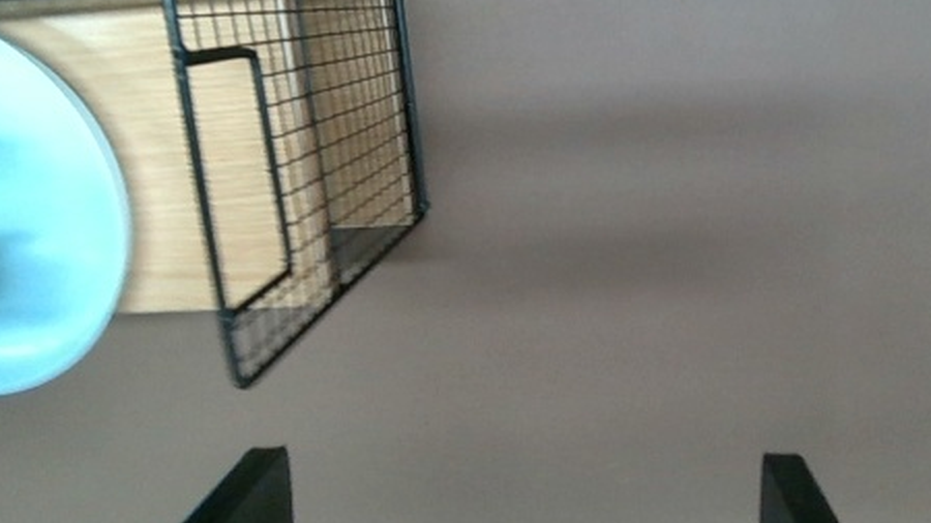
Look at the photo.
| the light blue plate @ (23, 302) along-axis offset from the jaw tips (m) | 0.230 |
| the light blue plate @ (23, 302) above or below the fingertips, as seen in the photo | above |
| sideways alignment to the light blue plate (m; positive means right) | -0.266 |
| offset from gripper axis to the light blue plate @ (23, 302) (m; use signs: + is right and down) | [-0.266, 0.026] |
